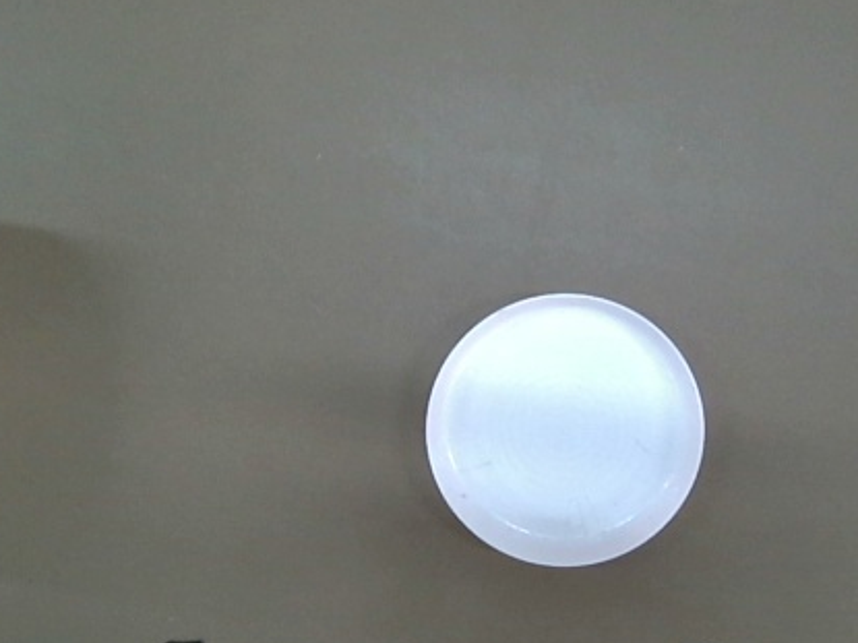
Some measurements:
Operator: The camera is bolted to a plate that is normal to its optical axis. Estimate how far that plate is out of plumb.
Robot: 81 degrees
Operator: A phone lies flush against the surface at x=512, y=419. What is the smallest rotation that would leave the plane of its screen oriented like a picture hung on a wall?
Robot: 89 degrees
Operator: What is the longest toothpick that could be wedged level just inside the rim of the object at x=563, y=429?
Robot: 17 cm
